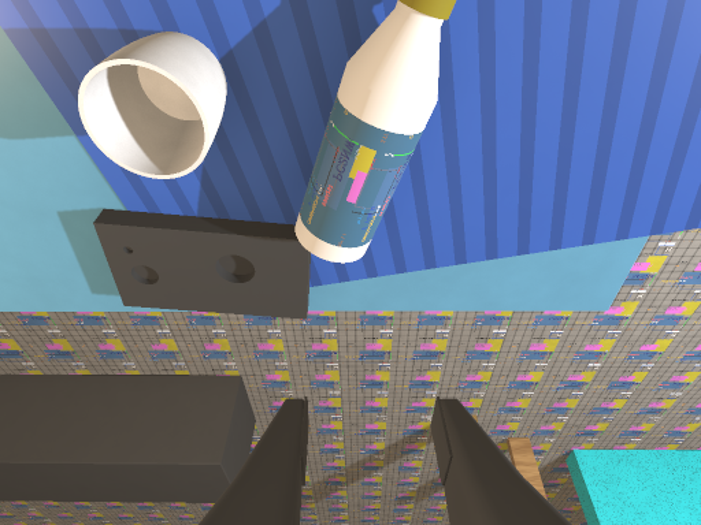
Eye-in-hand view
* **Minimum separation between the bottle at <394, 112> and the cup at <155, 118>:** 6.2 cm
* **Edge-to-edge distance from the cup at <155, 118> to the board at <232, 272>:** 7.8 cm
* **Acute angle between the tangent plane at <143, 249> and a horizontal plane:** 0°
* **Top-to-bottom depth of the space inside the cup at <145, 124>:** 6.3 cm
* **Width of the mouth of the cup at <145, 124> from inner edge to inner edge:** 6.2 cm
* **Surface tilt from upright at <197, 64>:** 4°
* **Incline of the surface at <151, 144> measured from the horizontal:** 87°
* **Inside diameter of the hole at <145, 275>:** 2.3 cm
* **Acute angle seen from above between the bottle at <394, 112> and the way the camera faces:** 18°
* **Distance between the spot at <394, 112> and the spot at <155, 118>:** 16.1 cm
